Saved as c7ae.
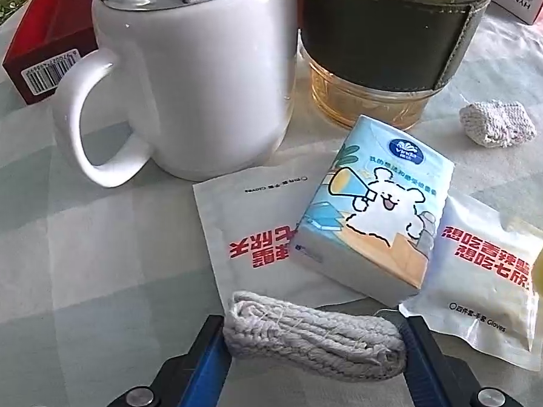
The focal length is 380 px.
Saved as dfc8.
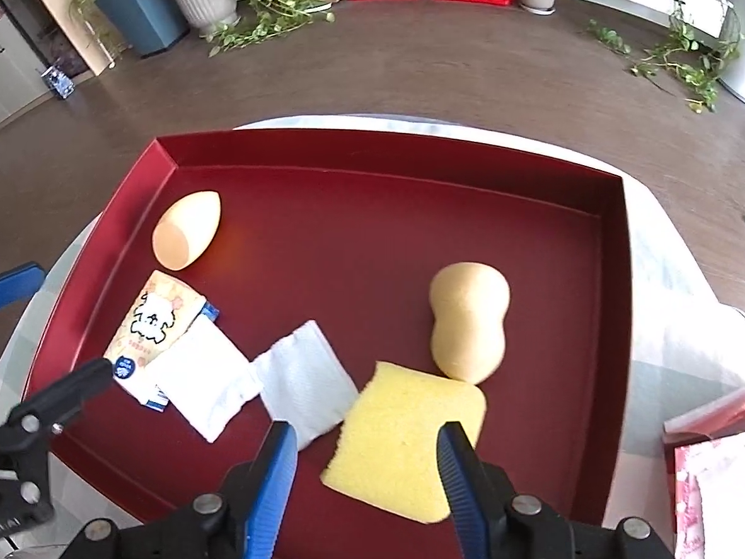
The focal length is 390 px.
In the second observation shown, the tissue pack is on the left.
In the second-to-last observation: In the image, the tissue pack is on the right.
